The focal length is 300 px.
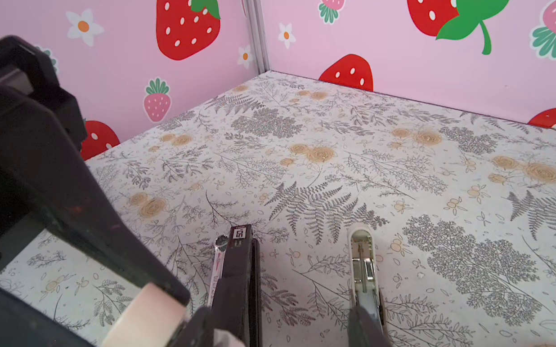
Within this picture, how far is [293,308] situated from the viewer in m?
0.30

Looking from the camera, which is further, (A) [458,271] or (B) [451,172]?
(B) [451,172]

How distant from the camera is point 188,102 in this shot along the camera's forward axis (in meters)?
0.77

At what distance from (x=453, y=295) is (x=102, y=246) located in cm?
29.5

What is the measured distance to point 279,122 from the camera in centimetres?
59.2

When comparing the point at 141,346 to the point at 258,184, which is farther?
the point at 258,184

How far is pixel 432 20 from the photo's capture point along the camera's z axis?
0.52 metres

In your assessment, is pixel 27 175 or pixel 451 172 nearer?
pixel 27 175

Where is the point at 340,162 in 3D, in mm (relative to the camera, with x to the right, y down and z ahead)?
(96, -16, 463)

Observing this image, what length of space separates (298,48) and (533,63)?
1.620 ft

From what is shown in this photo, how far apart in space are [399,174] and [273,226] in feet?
0.62

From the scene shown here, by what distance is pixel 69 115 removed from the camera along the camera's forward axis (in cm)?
12.9

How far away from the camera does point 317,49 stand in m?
0.73

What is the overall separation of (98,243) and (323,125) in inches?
19.33

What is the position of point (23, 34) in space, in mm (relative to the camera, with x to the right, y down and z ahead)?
(-436, -224, 511)

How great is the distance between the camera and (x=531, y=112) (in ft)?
1.59

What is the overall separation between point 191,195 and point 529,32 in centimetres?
55.8

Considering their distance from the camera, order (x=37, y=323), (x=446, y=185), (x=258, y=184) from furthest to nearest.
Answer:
1. (x=258, y=184)
2. (x=446, y=185)
3. (x=37, y=323)

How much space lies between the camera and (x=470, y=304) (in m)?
0.28

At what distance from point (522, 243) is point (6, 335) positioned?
396 mm

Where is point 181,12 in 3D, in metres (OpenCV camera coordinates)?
(-0.223, -0.351, 0.682)

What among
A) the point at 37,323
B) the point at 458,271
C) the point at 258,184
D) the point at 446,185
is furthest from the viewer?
the point at 258,184

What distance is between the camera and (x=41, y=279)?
37.5 centimetres
